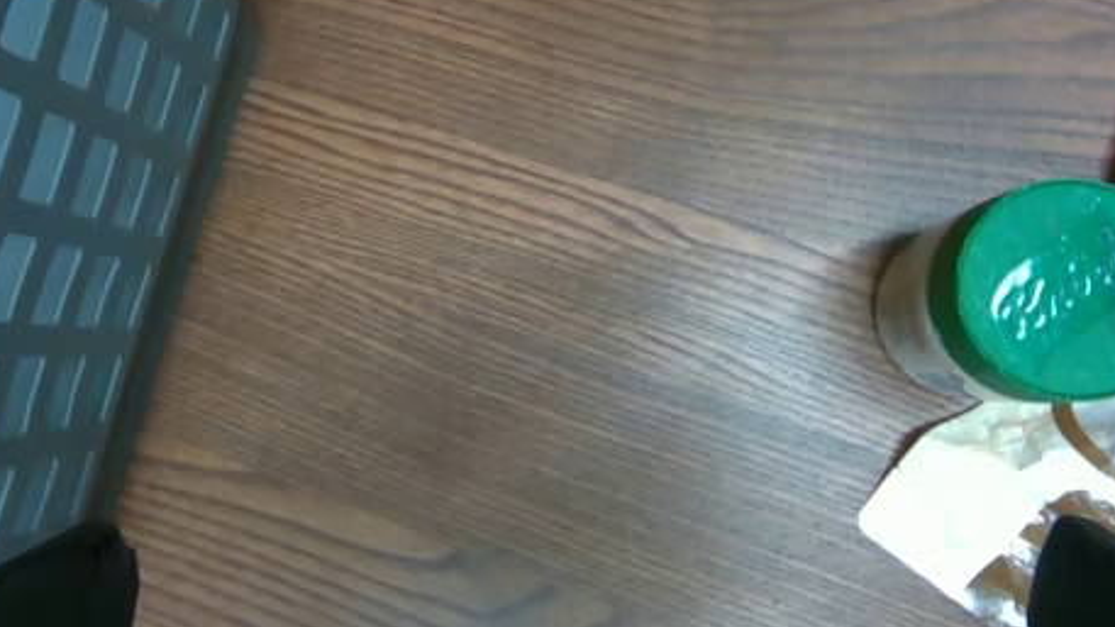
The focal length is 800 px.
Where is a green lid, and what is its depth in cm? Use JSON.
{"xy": [1060, 281], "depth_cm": 22.7}
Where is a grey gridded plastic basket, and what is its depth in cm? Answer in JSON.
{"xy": [8, 42], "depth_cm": 20.2}
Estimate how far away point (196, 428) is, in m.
0.338
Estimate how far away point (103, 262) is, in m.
0.266
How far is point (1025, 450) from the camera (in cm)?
29.2
